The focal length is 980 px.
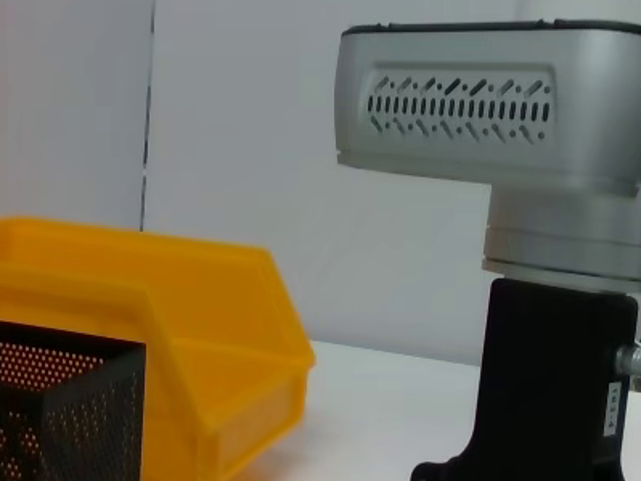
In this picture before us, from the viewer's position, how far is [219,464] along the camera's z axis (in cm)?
46.3

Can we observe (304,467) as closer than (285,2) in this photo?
Yes

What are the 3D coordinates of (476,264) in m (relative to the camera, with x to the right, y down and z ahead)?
(0.130, 0.020, 0.826)

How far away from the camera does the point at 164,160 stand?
89.3 cm

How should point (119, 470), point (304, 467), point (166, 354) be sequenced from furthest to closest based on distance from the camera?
1. point (304, 467)
2. point (166, 354)
3. point (119, 470)

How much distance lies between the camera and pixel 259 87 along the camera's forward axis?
33.71 inches

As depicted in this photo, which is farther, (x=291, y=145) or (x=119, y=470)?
(x=291, y=145)

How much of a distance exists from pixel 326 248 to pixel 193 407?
0.427m

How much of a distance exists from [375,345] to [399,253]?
8.4cm

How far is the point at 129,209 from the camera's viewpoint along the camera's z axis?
888mm

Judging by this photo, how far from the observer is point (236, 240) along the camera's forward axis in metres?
0.884

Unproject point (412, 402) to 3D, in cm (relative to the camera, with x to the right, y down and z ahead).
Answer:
(6.5, 11.5, 70.6)

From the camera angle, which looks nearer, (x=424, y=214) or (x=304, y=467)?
(x=304, y=467)

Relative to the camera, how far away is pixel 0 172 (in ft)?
2.328

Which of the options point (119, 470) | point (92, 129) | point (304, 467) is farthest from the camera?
point (92, 129)

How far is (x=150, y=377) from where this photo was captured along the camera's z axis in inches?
17.75

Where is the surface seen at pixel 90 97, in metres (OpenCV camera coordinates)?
(-0.191, -0.119, 0.804)

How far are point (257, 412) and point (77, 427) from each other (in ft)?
0.543

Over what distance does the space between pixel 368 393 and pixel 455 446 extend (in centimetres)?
10.9

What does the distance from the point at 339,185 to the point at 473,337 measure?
17.0 cm

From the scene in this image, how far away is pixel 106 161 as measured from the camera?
0.842m

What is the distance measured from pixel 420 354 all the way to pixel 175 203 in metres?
0.259

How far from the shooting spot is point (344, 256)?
856 millimetres
